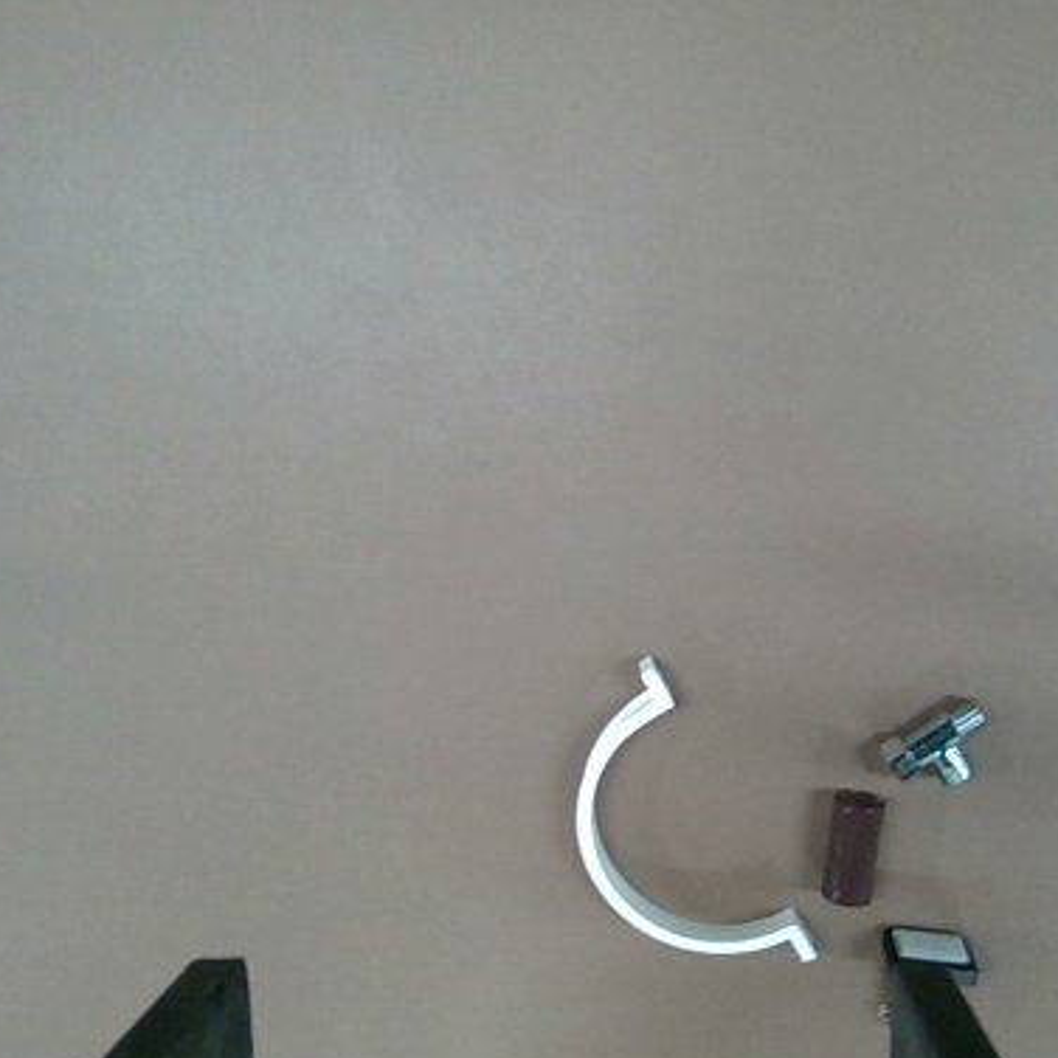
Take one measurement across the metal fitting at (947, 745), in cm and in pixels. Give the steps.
Actual size ≈ 5.8 cm
Opposite edges: (901, 779), (985, 718)
Size in pixels = sqrt((985 - 901)^2 + (779 - 718)^2) = 104 px
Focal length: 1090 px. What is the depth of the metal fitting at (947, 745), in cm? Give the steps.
Distance from the camera = focal length * actual size / size in pixels = 1090 * 5.8 / 104 = 60.8 cm
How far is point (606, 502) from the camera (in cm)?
60.8
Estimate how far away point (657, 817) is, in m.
0.643
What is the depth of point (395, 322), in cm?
59.3
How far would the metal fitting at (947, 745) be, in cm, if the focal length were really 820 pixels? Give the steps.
Distance from the camera = focal length * actual size / size in pixels = 820 * 5.8 / 104 = 45.7 cm
